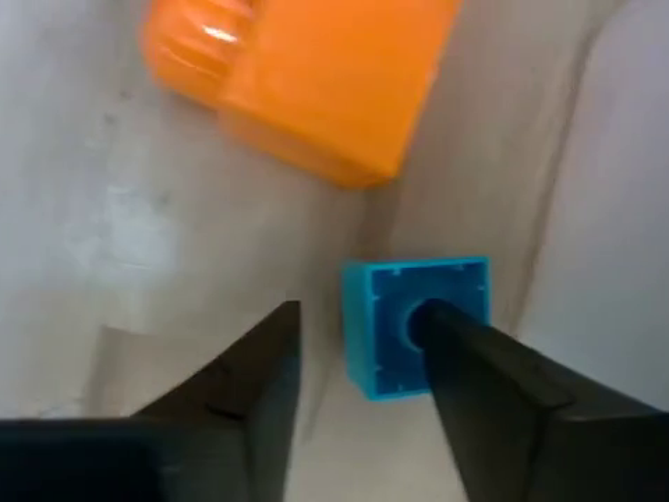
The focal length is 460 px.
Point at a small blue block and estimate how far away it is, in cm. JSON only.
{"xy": [388, 286], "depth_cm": 10.1}
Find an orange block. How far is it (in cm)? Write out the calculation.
Location: (328, 82)
Endpoints: (250, 36), (422, 101)
Apparent span = sqrt((422 - 250)**2 + (101 - 36)**2) = 184 px
Real span ~ 3.5 cm
Distance = focal length * real span / apparent span = 460 * 3.5 / 184 = 8.8 cm
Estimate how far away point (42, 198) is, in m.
0.103
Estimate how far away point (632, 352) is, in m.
0.094
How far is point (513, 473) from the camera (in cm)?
6.7
